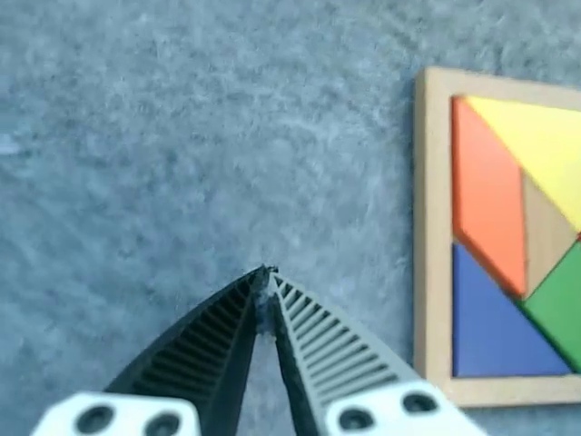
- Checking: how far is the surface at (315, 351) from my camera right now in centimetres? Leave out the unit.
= 9.1
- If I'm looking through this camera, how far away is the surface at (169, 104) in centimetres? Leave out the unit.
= 13.8
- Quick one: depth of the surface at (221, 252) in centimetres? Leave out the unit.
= 13.4
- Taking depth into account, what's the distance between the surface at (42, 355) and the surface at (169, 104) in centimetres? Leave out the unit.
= 8.6
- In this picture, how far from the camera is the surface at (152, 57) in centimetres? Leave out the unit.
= 13.9
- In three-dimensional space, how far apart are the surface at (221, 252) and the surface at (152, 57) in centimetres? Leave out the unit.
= 6.9
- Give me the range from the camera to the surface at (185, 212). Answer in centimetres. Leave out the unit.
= 13.4
